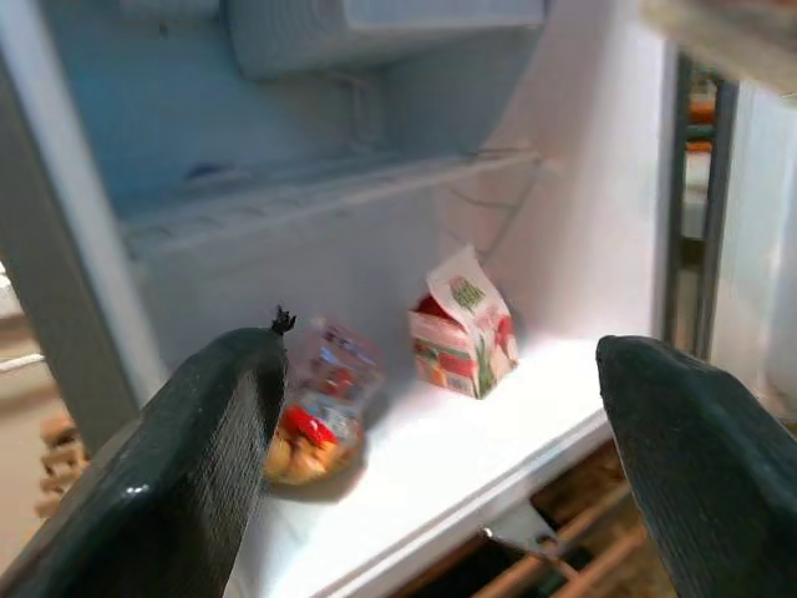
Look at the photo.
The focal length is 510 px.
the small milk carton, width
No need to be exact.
Close to 4 inches.

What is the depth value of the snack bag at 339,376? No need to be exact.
Around 15 inches.

